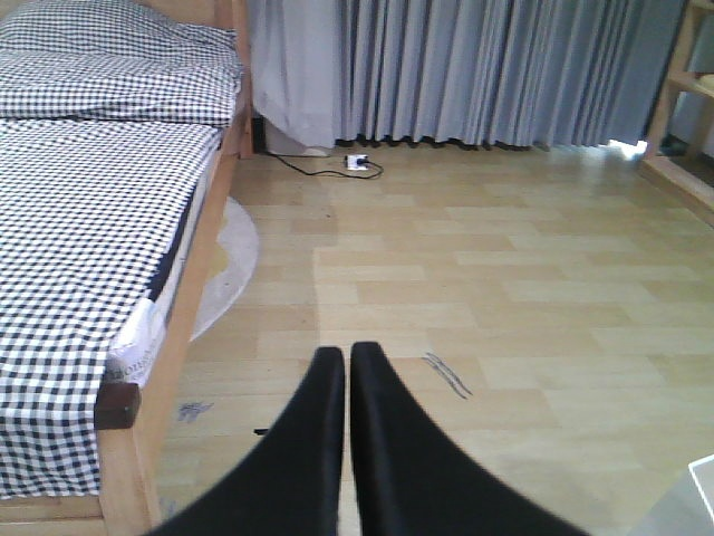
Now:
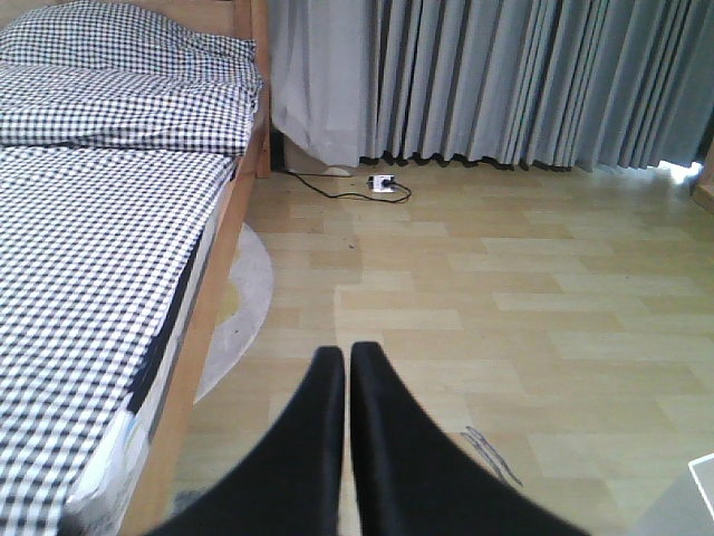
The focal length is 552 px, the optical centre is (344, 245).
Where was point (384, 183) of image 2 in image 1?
[358, 162]
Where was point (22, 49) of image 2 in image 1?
[22, 38]
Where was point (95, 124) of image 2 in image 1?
[97, 99]
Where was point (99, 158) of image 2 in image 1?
[102, 128]
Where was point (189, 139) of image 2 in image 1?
[180, 111]
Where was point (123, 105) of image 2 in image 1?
[120, 83]
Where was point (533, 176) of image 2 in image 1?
[495, 155]
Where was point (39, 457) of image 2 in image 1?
[85, 324]
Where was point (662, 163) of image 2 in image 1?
[611, 142]
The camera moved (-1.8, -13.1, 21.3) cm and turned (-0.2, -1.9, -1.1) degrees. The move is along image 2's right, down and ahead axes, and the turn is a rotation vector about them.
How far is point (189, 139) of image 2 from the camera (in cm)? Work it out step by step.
In image 1: (180, 111)
Lens distortion: small
Corrected for the turn = (180, 111) rotated by (0.2, 1.9, 1.1) degrees = (202, 107)
Disparity in y = 107 − 139 = -32 px
Pixels from centre = 107 − 245 = -138 px
Depth = (focal length × move down − pixels from centre × move ahead) / disparity = (552 × (-13.1) − (-138) × 21.3) / (-32) = (-7231.2 − (-2939.4)) / (-32) = -4291.8 / (-32) = 134.1 cm
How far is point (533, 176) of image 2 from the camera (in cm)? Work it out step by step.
In image 1: (495, 155)
Lens distortion: small
Corrected for the turn = (495, 155) rotated by (0.2, 1.9, 1.1) degrees = (517, 155)
Disparity in y = 155 − 176 = -21 px
Pixels from centre = 155 − 245 = -90 px
Depth = (focal length × move down − pixels from centre × move ahead) / disparity = (552 × (-13.1) − (-90) × 21.3) / (-21) = (-7231.2 − (-1917)) / (-21) = -5314.2 / (-21) = 253.1 cm
